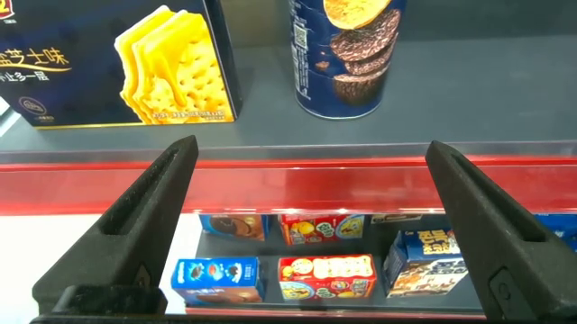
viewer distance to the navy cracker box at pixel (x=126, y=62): 17.5 cm.
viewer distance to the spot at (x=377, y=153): 19.3 cm.
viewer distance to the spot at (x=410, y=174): 19.2 cm.
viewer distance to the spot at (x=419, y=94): 21.9 cm.
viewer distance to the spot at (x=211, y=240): 57.0 cm.
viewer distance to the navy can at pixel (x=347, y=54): 16.9 cm.
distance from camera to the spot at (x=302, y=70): 19.1 cm.
